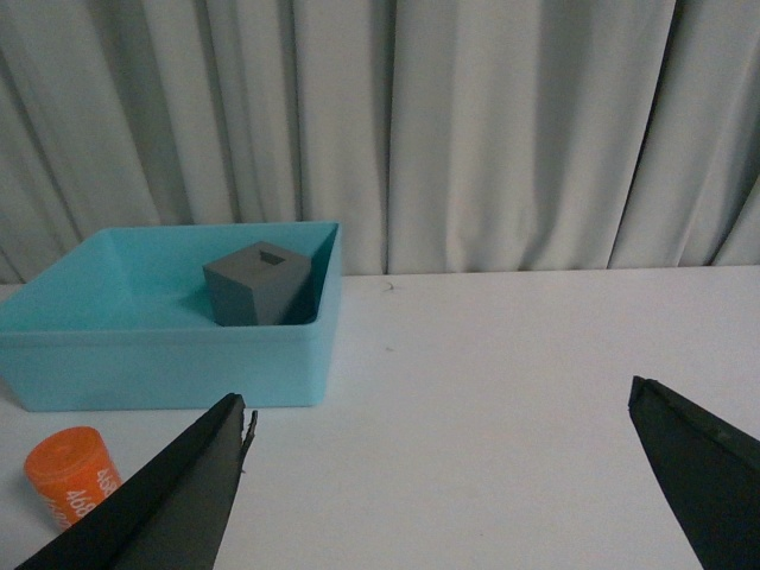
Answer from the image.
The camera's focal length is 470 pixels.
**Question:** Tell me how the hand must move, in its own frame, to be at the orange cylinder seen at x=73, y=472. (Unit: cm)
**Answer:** left by 21.3, down by 19.1, forward by 13.3

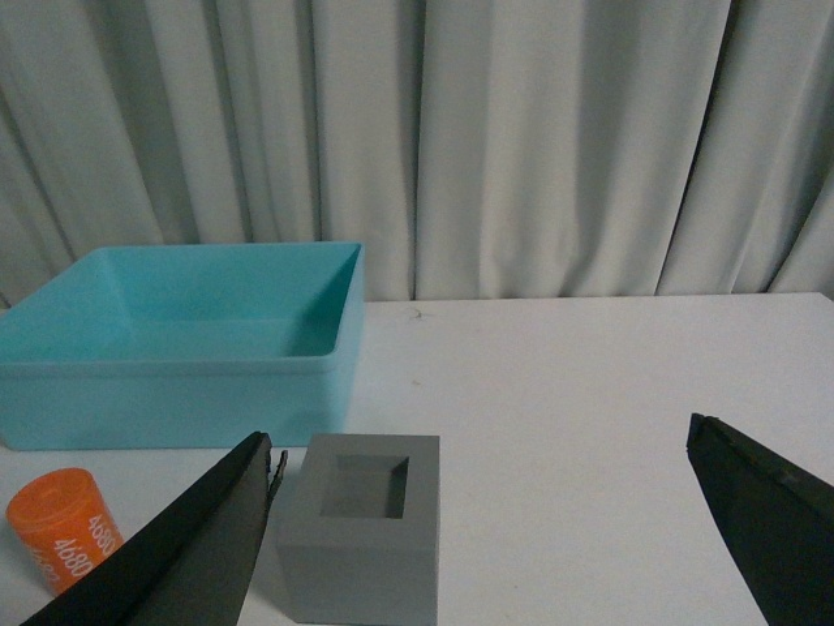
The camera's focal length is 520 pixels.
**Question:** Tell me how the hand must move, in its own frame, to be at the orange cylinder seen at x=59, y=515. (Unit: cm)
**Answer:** left by 22.2, down by 18.6, forward by 13.0

